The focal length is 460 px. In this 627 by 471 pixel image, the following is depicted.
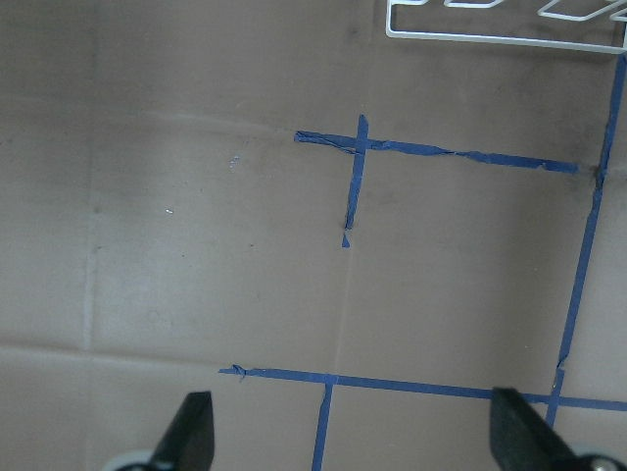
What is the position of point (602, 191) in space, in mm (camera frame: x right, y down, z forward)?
(283, -43, 449)

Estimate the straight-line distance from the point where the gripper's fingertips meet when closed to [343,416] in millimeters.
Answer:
346

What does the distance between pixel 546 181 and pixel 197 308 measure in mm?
367

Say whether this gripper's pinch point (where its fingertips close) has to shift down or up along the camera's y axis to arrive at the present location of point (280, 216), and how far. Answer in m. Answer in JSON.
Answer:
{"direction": "up", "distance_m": 0.076}

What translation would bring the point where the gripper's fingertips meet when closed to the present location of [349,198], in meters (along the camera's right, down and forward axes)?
(0.021, -0.093, 0.284)

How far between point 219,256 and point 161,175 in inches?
3.77

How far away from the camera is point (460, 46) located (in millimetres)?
424

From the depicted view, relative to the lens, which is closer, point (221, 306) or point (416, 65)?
point (416, 65)

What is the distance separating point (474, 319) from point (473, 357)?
0.136 feet

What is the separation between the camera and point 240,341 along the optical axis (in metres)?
0.464

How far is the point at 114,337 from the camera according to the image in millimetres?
460

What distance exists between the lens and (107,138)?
429 mm

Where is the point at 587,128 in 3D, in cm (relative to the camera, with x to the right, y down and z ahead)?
(26.3, -10.4, 43.9)

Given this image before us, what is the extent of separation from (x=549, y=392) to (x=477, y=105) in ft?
1.013

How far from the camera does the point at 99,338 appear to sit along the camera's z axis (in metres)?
0.459

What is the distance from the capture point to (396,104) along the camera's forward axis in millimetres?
431

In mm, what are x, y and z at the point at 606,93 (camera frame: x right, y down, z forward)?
(279, -136, 435)

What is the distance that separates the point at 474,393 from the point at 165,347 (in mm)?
325

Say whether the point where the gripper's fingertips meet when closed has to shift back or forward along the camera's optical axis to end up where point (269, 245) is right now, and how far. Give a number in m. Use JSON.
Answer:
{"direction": "forward", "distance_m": 0.289}

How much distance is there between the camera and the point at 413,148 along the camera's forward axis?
43.8cm

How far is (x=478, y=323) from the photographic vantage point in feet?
1.533

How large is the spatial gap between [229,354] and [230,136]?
21.8 cm

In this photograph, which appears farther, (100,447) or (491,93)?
(100,447)

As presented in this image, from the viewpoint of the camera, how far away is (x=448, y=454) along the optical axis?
489 mm
